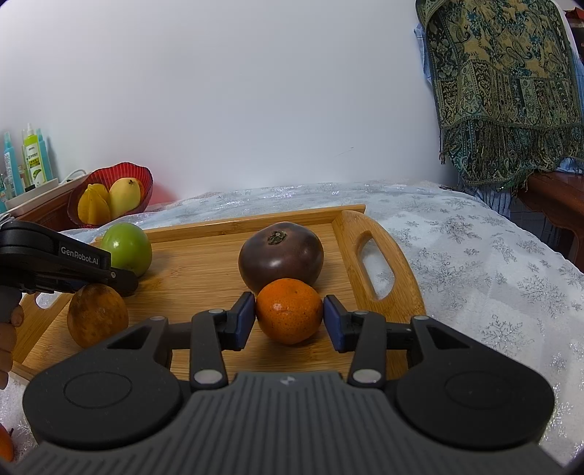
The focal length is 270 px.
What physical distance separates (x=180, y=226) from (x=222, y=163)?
13.71 inches

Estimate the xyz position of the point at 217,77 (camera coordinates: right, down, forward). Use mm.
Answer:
(-170, -369, 554)

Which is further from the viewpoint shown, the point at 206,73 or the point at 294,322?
the point at 206,73

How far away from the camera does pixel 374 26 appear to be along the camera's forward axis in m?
0.491

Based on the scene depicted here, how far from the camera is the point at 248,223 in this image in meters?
0.325

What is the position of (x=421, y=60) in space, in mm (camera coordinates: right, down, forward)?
(331, -433, 520)

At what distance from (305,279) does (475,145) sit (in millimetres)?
495

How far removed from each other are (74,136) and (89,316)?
2.516 ft

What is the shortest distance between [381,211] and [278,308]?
29.2 cm

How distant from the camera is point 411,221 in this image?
33.0cm

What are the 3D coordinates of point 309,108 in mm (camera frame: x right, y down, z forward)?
(47, -292, 587)

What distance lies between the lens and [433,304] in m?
0.186

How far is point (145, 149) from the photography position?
0.622 metres

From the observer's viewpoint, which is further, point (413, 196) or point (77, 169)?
point (77, 169)

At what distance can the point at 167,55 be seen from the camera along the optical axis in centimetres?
52.0

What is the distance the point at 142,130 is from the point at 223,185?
270 millimetres

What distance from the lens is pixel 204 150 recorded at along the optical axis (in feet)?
2.060

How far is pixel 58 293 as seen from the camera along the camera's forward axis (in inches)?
8.99

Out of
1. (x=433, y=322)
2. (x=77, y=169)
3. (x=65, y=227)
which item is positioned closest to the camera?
(x=433, y=322)

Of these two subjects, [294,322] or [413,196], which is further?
[413,196]

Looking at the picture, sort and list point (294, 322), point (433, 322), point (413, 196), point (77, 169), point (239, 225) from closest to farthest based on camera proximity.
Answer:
point (433, 322), point (294, 322), point (239, 225), point (413, 196), point (77, 169)

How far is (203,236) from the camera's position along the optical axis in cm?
33.1

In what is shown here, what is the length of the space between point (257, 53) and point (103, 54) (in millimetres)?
452
